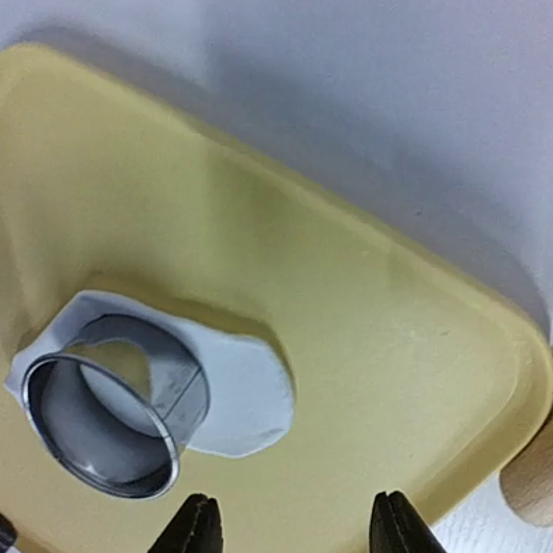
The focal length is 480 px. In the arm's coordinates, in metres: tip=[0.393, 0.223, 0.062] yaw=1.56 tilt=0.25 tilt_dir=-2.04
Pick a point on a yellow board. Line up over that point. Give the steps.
Yellow board: at (87, 184)
Where the gripper would land: (350, 363)
Error right in the picture: about -0.090 m
Error up in the picture: about 0.056 m
Picture right, in the arm's axes = (cos(yaw), sin(yaw)) = (cos(1.56), sin(1.56)) = (0.011, 1.000)
Picture up, in the arm's axes = (-sin(yaw), cos(yaw)) = (-1.000, 0.011)
Move = error right * picture right + error up * picture up = -0.090 * (0.011, 1.000) + 0.056 * (-1.000, 0.011) = (-0.057, -0.089) m
Target = tip + move = (0.393, 0.223) + (-0.057, -0.089) = (0.336, 0.134) m
Length of the move = sqrt((-0.057)^2 + (-0.089)^2) = 0.106 m
Lined up before moving (within 0.02 m)? 0.106 >= 0.02, so no
